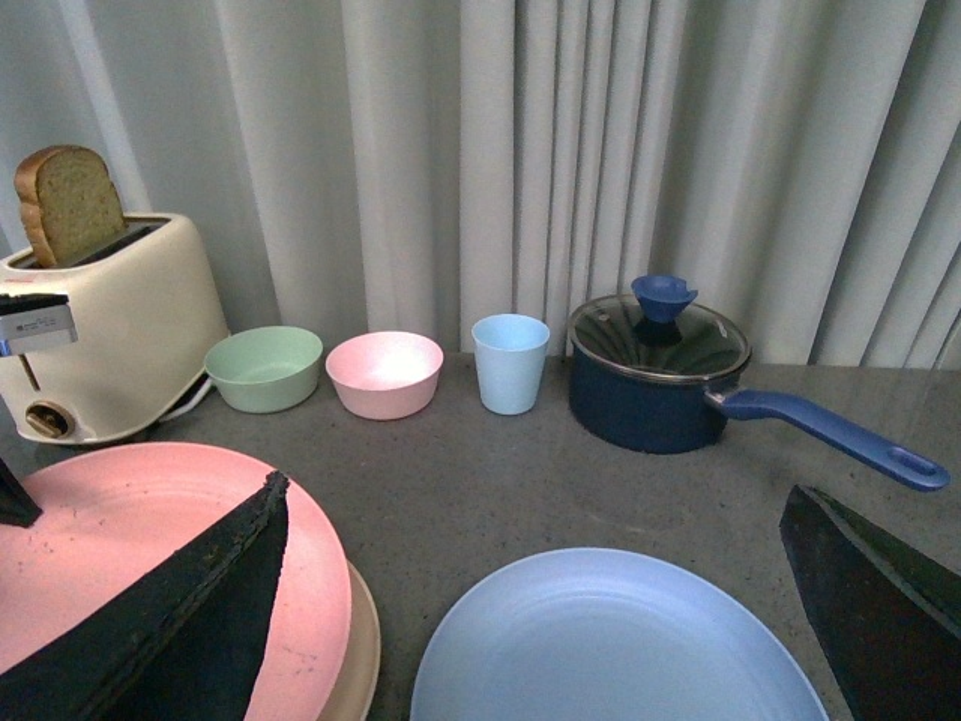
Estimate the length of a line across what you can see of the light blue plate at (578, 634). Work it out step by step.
Real span ≈ 20.4 cm
Opposite edges: (434, 634), (772, 634)
Span in the image = 772 − 434 = 338 px
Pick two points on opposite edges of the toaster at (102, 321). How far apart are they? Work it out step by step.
Real span ≈ 15.5 cm
Opposite edges: (81, 260), (139, 429)
Span in the image = √((139 − 81)² + (429 − 260)²) = 179 px
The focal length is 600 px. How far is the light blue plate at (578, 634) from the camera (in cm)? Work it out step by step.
Depth = focal length × real span / span in the image = 600 × 20.4 / 338 = 36.2 cm
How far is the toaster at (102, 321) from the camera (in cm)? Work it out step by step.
Depth = focal length × real span / span in the image = 600 × 15.5 / 179 = 52.0 cm
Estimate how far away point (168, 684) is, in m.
0.069
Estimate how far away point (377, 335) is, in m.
0.655
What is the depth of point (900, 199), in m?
0.583
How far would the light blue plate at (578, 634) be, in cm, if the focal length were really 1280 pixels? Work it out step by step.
Depth = focal length × real span / span in the image = 1280 × 20.4 / 338 = 77.3 cm
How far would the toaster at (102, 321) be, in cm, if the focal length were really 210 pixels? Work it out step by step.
Depth = focal length × real span / span in the image = 210 × 15.5 / 179 = 18.2 cm
